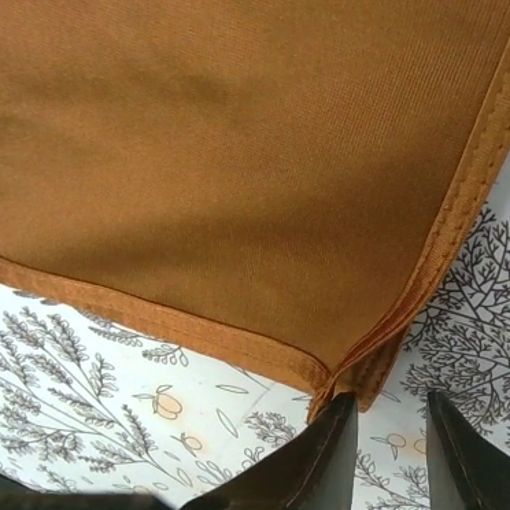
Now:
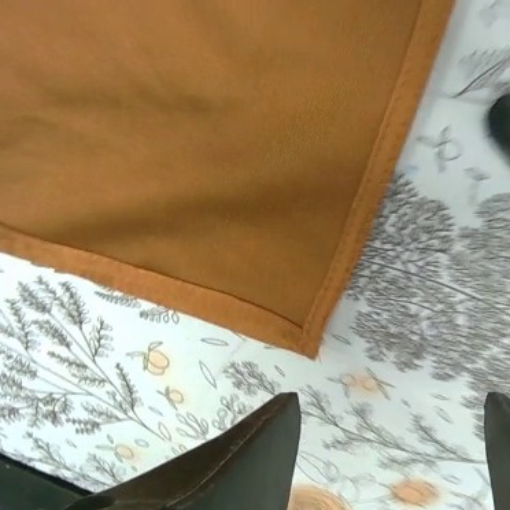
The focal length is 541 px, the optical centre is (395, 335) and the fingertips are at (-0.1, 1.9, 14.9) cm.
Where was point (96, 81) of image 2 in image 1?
[74, 64]
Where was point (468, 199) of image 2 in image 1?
out of view
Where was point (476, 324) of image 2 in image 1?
out of view
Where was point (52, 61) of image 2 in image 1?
[15, 37]
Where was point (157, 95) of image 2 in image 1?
[156, 78]
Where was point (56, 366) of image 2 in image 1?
[59, 403]
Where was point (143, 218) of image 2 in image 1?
[151, 245]
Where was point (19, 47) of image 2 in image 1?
out of view
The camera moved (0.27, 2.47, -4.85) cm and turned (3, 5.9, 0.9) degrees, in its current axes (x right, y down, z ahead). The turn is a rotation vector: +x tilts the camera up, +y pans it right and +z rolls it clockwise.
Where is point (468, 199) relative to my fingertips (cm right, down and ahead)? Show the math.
In image 1: out of view, so can't triangulate
Depth ~ 16.8 cm
Right of the camera = (x - centre x) * depth / focal length = (468 - 395) * 16.8 / 541 = 2.3 cm
Down from the camera = (y - centre y) * depth / focal length = (199 - 335) * 16.8 / 541 = -4.2 cm
Offset = (right, down, depth) - fingertips = (2.3, -4.2, 16.8) - (-0.1, 1.9, 14.9) = (2.4, -6.1, 1.9) cm
Would the fingertips close on that exact spot? no
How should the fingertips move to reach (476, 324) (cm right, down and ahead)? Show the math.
In image 1: out of view, so can't triangulate
Depth ~ 19.5 cm
Right of the camera = (x - centre x) * depth / focal length = (476 - 395) * 19.5 / 541 = 2.9 cm
Down from the camera = (y - centre y) * depth / focal length = (324 - 335) * 19.5 / 541 = -0.4 cm
Offset = (right, down, depth) - fingertips = (2.9, -0.4, 19.5) - (-0.1, 1.9, 14.9) = (3.0, -2.3, 4.6) cm
Would the fingertips close on that exact spot? no
